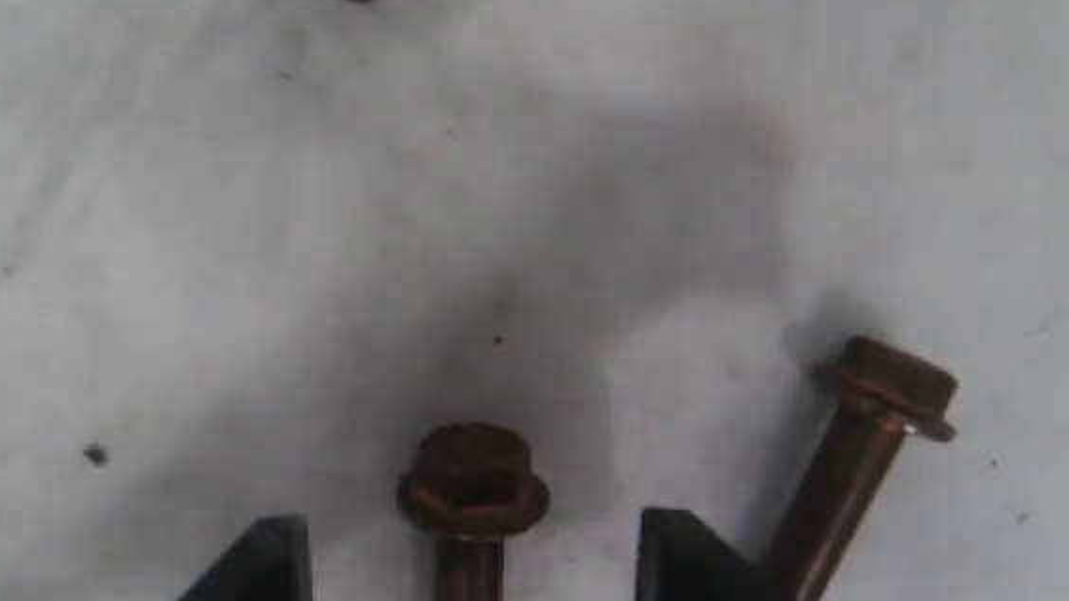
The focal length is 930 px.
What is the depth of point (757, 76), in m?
0.13
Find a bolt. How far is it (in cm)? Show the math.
Position in the image: (893, 395)
Edge pixels: (765, 552), (921, 361)
Apparent size = √((921 − 765)² + (552 − 361)²) = 247 px
True size ≈ 3.6 cm
Distance from the camera = focal length × true size ÷ apparent size = 930 × 3.6 ÷ 247 = 13.6 cm
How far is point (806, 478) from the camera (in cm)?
13.8
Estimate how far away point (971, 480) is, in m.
0.15
